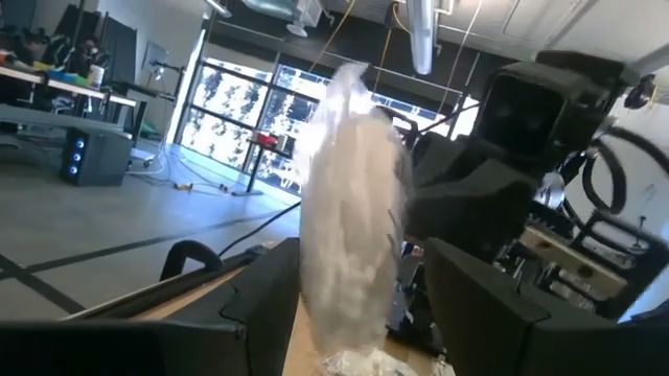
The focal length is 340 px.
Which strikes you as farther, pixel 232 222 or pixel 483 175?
pixel 232 222

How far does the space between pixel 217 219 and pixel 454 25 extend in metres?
3.320

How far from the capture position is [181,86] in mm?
4778

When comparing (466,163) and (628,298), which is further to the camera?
(466,163)

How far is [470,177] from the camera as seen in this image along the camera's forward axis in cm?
17.8

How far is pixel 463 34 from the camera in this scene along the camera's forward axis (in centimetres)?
383.4

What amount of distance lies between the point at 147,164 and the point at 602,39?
508.0 centimetres

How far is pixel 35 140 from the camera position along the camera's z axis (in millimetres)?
3285

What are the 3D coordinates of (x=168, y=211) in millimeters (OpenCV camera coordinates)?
(-1621, 196, 3255)

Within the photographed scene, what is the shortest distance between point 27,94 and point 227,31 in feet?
9.136

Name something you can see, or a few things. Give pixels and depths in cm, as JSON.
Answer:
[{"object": "packet", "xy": [350, 209], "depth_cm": 10.7}]

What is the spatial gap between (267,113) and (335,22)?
5.024ft

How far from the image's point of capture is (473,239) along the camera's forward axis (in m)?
0.171

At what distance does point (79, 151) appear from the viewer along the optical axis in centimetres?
306.2

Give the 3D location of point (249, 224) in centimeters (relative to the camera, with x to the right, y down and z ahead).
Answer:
(-95.7, 35.9, 370.8)

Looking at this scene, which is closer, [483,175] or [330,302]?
[330,302]

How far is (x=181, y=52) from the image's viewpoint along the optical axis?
4.669 m

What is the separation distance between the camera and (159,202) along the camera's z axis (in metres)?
3.415
